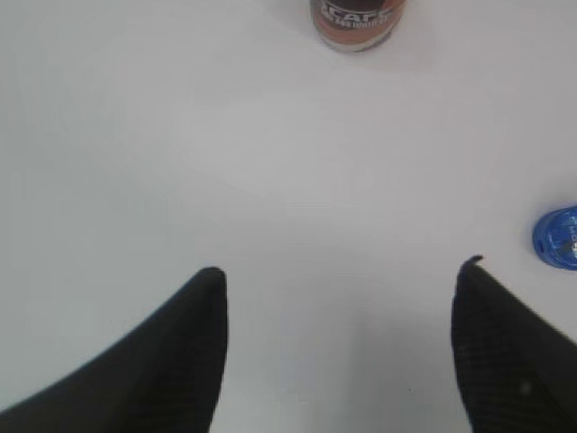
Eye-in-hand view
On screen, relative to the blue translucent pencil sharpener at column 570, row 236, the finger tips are lower.
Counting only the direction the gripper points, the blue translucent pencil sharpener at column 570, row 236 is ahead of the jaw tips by 17cm.
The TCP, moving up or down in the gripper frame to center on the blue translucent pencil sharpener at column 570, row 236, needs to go 7cm down.
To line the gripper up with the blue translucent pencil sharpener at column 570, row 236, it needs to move 13cm to the right.
